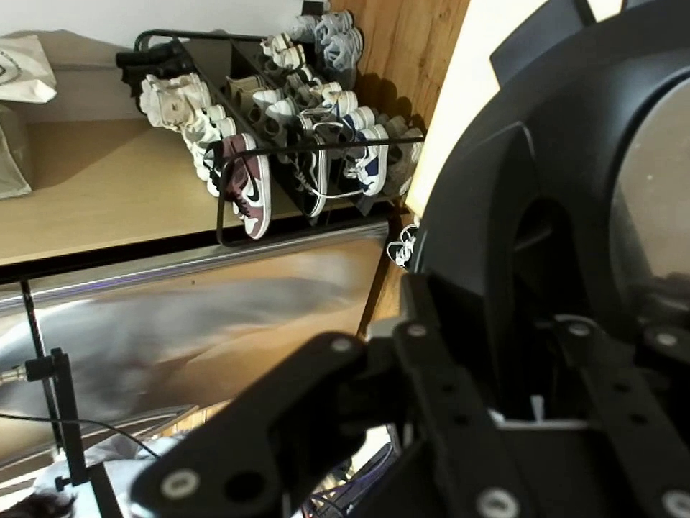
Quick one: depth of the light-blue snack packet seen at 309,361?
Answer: I don't see a light-blue snack packet.
If I'm looking through this camera, how far away is the spot at pixel 215,434?
Answer: 0.3ft
Can you see the shoes?
Answer: Yep
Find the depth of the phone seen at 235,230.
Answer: I don't see a phone.
